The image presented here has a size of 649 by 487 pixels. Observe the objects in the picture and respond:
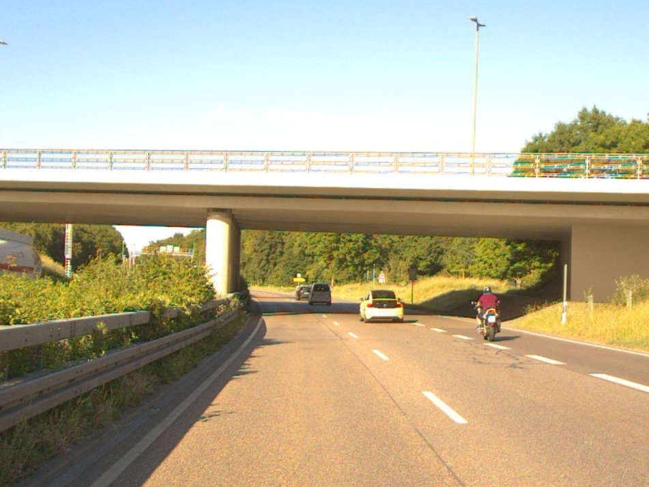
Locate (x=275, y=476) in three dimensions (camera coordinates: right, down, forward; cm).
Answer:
(-41, 185, 913)

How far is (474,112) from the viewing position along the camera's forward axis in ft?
218

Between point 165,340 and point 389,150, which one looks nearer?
point 165,340

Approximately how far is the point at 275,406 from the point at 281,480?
5559 mm

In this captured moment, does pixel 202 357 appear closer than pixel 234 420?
No

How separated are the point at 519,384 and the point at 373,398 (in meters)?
3.52

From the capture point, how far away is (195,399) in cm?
1523

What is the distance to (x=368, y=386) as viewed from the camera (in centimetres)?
1736

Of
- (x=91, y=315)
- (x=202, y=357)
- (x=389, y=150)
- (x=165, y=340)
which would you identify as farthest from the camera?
(x=389, y=150)

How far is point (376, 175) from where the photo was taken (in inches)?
2022

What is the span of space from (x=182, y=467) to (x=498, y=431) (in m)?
3.98

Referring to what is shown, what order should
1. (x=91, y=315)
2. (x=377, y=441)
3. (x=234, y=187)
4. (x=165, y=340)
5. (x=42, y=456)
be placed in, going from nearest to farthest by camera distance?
(x=42, y=456)
(x=377, y=441)
(x=91, y=315)
(x=165, y=340)
(x=234, y=187)

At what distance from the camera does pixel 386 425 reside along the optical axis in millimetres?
12616

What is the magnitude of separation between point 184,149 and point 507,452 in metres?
46.1

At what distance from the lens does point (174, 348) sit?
18.8m

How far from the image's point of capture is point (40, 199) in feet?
202

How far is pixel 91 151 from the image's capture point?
57.3m

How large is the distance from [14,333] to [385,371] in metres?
11.8

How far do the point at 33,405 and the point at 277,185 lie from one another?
45402 millimetres

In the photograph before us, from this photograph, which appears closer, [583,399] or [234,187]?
[583,399]

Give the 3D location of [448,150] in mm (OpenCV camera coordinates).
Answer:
(5653, -4028, 50347)

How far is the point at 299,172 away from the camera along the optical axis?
174 ft

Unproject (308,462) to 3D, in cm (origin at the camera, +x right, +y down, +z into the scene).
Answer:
(-14, 186, 977)
